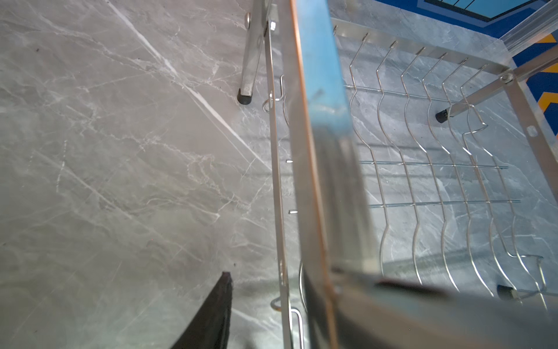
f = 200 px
Query: Work out which of the surface at [193, 177] and the surface at [462, 151] is closer to the camera.
A: the surface at [193, 177] B: the surface at [462, 151]
Result: A
Query: Please report the distance between the lens and the surface at [114, 142].
A: 10.6 cm B: 16.9 cm
Result: B
Query: Check which of the surface at [118, 71] and the surface at [93, 222] is farther from the camera.
A: the surface at [118, 71] B: the surface at [93, 222]
Result: A
Query: From the viewpoint of this shot, is the surface at [244, 331] under 8.3 cm away?
A: No B: Yes
Result: A
Query: What distance is the surface at [42, 146] from the camera at?
A: 15.4 cm B: 162.9 cm C: 33.8 cm D: 74.2 cm
Result: A
Query: Measure how far the surface at [244, 331] and the surface at [114, 142] are from each other.
A: 18.3 cm B: 12.8 cm
Result: A
